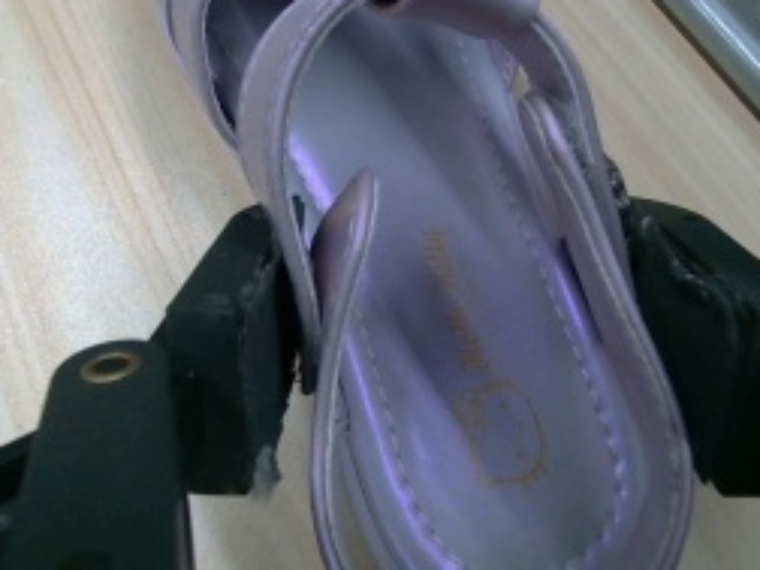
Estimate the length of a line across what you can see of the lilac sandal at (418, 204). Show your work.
Physical size ≈ 4.6 cm
Opposite edges: (280, 246), (598, 150)
Size in the image = √((598 − 280)² + (246 − 150)²) = 332 px
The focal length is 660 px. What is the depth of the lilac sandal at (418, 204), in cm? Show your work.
Depth = focal length × physical size ÷ size in the image = 660 × 4.6 ÷ 332 = 9.1 cm
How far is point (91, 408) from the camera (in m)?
0.061
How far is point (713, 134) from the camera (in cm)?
15.6
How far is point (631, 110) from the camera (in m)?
0.157
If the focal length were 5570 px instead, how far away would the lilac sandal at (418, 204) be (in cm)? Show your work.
Depth = focal length × physical size ÷ size in the image = 5570 × 4.6 ÷ 332 = 77.2 cm
